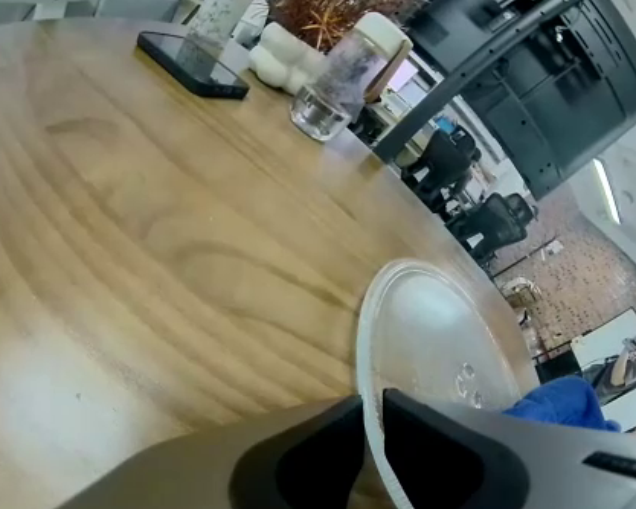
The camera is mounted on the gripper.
How far is the spot at pixel (401, 415) from where the picture was taken, in cm?
7.4 cm.

Along the camera's viewing axis, how much farther is the spot at pixel (415, 232) than the cloth at pixel (565, 403), in cm?
19.4 cm.

